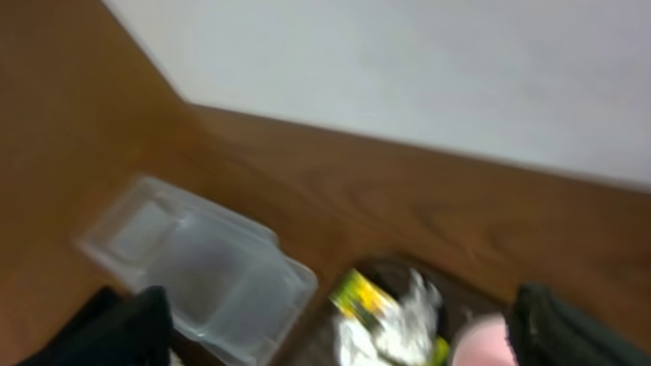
- point (25, 88) distance from viewpoint: 0.788 meters
- sensor-to-point (505, 205) distance: 0.467 meters
- measured distance point (473, 237) to point (445, 137): 0.146 meters
- larger camera distance point (332, 121) or point (417, 206): point (332, 121)
- point (473, 237) depth estimate: 0.459 meters
